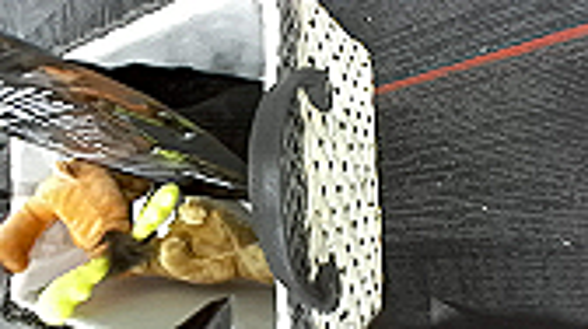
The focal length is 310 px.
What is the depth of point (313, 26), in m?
0.21
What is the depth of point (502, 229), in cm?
26.3
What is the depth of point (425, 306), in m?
0.29
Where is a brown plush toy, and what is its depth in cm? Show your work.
Location: (208, 253)
Endpoints: (203, 197), (203, 281)
Span in the image = 281 - 197 = 84 px
Physical span ≈ 8.4 cm
Distance from the camera = focal length * physical span / span in the image = 310 * 8.4 / 84 = 31.0 cm
